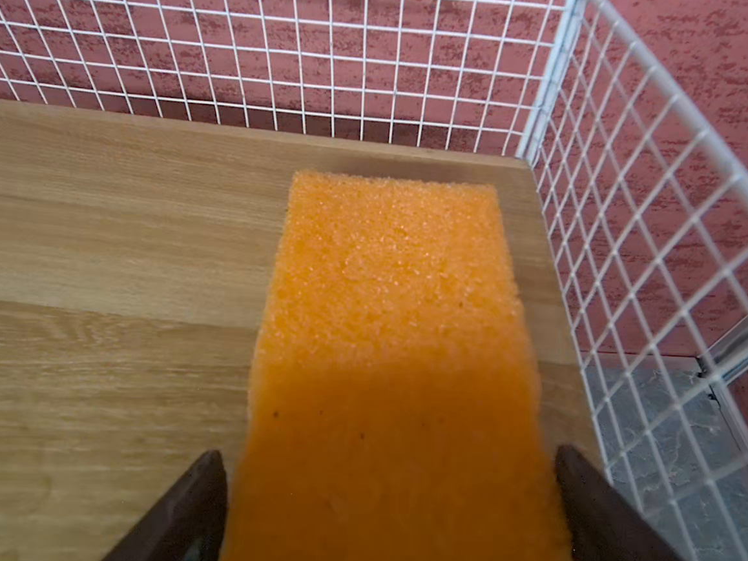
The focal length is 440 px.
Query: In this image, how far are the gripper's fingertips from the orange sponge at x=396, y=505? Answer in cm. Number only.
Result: 1.4
